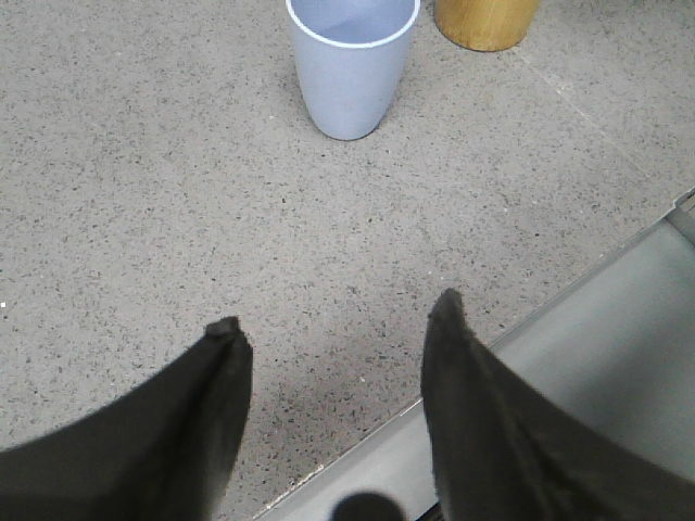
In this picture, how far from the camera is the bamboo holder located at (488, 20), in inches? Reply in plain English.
The camera sees the bamboo holder located at (488, 20) at a depth of 16.3 in.
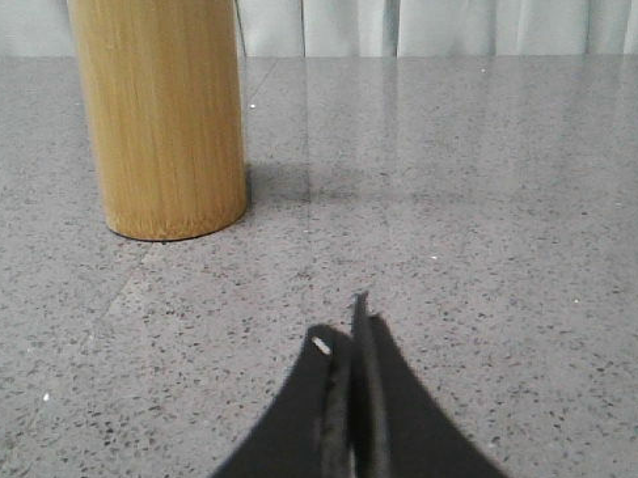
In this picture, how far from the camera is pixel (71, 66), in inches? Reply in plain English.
The camera sees pixel (71, 66) at a depth of 28.8 in.
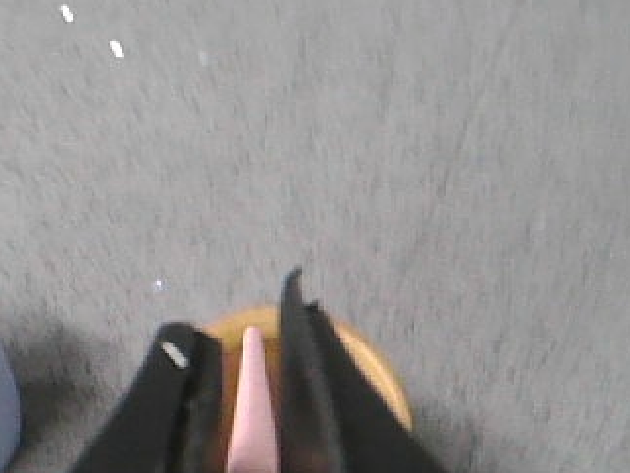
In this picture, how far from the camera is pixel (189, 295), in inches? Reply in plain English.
The camera sees pixel (189, 295) at a depth of 18.7 in.
